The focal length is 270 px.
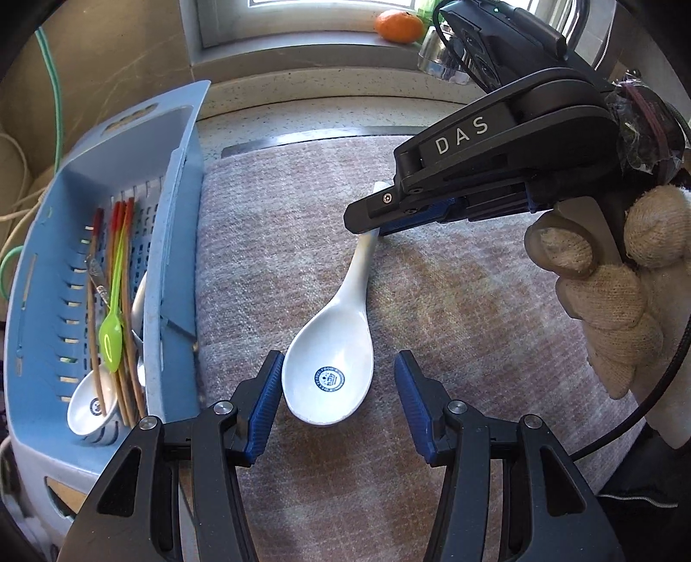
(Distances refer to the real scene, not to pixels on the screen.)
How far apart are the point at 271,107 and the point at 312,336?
32.2 cm

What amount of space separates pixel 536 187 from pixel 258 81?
1.114 feet

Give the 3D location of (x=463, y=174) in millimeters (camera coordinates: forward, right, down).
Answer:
(82, 44, -41)

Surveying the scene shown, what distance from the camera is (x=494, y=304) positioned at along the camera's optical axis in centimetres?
15.7

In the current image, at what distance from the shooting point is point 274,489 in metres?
0.103

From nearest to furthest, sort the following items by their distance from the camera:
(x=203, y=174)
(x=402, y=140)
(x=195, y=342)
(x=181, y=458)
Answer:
(x=181, y=458) < (x=195, y=342) < (x=203, y=174) < (x=402, y=140)

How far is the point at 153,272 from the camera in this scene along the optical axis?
0.095 meters

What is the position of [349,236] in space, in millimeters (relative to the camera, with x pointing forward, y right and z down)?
(168, 5, -33)

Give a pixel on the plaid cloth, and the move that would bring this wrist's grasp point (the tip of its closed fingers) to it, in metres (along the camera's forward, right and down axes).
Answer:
[475,303], offset (0.026, 0.088, -0.024)

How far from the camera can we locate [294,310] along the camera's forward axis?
0.146 m

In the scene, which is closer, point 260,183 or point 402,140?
point 260,183

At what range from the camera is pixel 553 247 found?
7.7 centimetres

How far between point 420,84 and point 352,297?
1.236 feet

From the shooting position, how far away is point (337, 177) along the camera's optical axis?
19.1 cm

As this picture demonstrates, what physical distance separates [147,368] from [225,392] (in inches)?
2.03

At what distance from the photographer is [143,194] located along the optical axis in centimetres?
20.1

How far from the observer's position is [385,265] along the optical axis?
16.2 centimetres

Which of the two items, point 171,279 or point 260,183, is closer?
point 171,279
